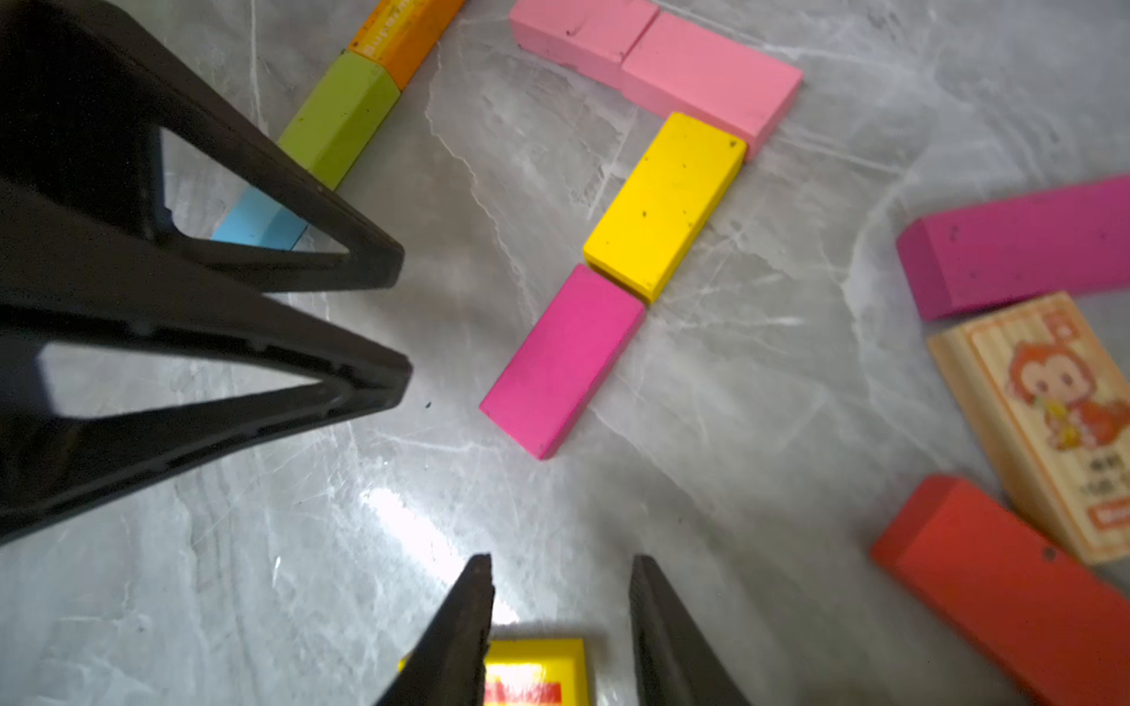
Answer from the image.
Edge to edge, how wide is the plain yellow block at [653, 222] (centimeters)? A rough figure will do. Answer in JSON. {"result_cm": 3}
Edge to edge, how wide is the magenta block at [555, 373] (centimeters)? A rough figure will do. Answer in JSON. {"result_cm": 3}
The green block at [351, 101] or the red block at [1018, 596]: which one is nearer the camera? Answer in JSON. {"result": "red block"}
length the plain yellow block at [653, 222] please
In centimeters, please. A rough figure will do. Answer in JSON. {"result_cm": 6}
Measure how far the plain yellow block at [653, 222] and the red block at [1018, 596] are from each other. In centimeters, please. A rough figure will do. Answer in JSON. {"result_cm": 13}
